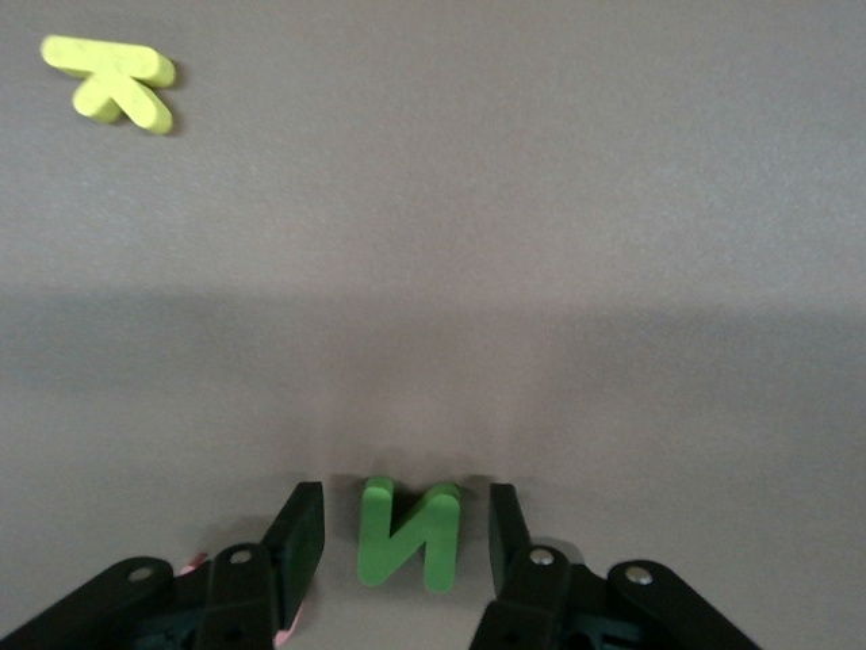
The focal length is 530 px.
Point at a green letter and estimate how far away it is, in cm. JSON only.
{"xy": [407, 532], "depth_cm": 15.4}
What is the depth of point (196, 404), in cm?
16.2
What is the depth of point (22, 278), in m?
0.160
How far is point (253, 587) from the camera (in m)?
0.103
